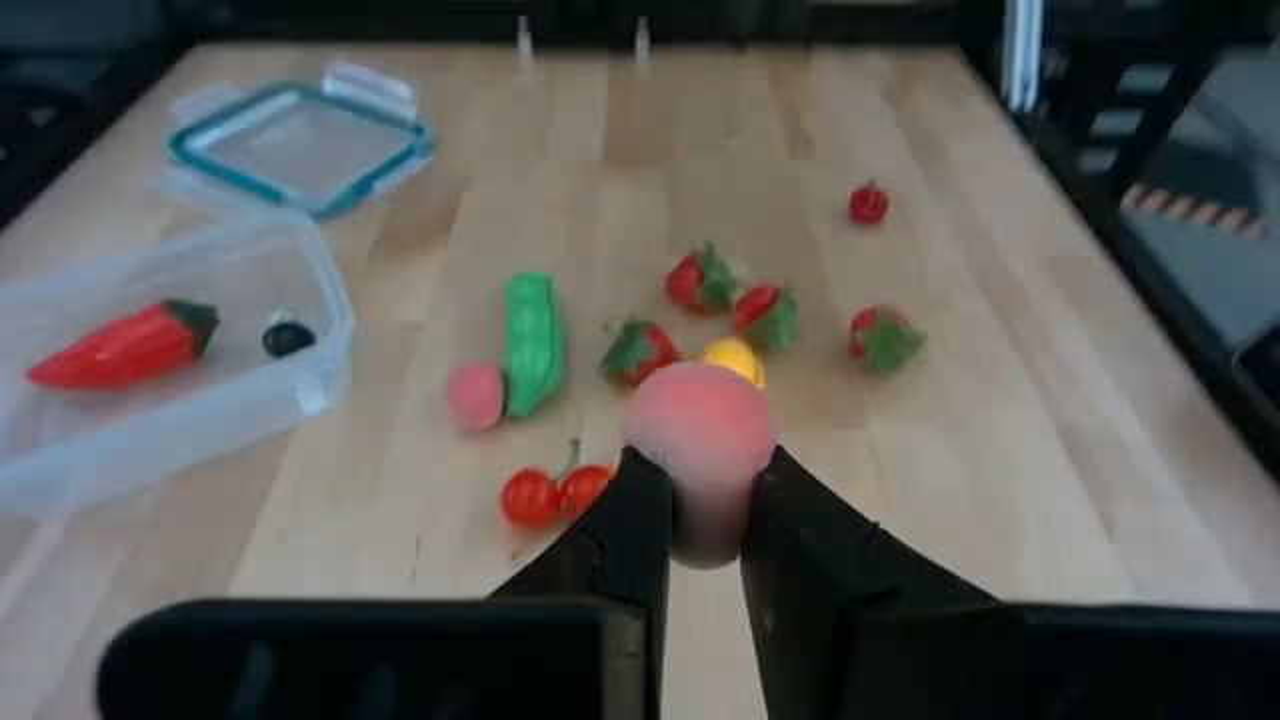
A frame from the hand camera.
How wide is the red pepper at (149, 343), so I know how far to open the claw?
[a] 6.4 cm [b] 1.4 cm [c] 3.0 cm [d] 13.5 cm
[c]
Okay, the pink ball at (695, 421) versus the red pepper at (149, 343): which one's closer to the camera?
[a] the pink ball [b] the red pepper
[a]
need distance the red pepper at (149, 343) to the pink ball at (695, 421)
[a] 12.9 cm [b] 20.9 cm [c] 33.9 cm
[c]
